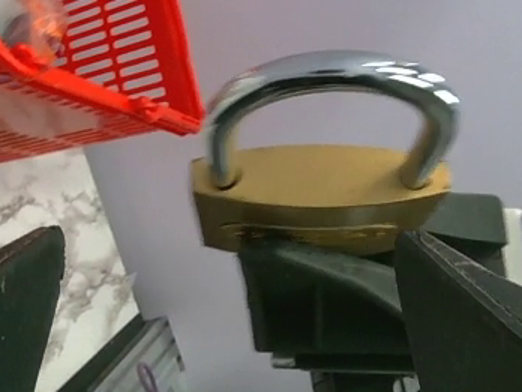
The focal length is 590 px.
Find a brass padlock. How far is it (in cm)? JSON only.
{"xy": [345, 200], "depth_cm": 14.5}
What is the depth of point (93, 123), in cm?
52.8
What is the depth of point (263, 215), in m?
0.150
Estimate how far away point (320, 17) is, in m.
0.798
